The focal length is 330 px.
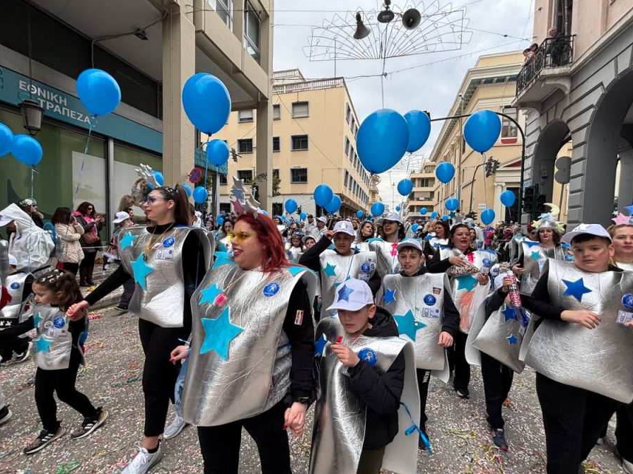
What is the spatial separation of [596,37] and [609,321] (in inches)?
471

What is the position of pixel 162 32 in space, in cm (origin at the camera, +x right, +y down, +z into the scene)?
(-425, -563, 928)

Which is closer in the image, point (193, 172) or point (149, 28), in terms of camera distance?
point (193, 172)

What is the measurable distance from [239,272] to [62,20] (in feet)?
37.1

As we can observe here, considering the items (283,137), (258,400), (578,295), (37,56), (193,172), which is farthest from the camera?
(283,137)

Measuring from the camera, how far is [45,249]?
517 centimetres

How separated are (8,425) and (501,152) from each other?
1398 inches

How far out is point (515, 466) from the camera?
244 centimetres

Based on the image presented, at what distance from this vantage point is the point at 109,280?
2581 millimetres

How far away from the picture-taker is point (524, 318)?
2833 mm

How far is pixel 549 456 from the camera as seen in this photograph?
209 centimetres

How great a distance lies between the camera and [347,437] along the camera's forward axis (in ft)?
5.32

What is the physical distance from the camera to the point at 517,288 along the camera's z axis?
2.46 meters

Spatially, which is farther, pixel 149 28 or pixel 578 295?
pixel 149 28

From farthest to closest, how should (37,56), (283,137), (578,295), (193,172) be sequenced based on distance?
(283,137)
(37,56)
(193,172)
(578,295)

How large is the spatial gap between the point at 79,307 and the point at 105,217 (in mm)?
9601

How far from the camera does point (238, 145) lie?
31.3 metres

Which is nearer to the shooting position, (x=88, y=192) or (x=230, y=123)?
(x=88, y=192)

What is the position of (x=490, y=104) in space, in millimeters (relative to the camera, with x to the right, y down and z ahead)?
(16036, -12210, 30475)

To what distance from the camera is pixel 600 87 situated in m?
9.45

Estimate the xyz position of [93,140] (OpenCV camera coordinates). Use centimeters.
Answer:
(-667, -288, 1000)

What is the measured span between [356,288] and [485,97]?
115 feet

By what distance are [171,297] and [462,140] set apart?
123ft
